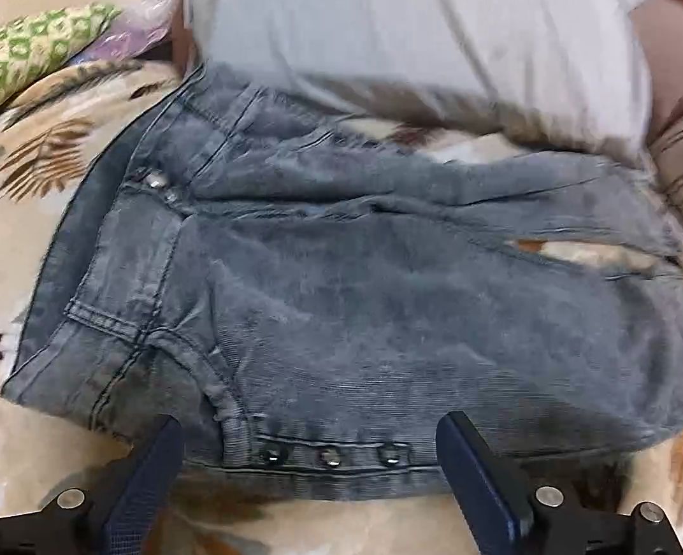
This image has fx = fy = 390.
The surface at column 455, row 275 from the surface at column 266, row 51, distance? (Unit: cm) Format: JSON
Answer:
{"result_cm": 36}
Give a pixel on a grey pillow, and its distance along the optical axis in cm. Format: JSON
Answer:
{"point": [406, 18], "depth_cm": 45}
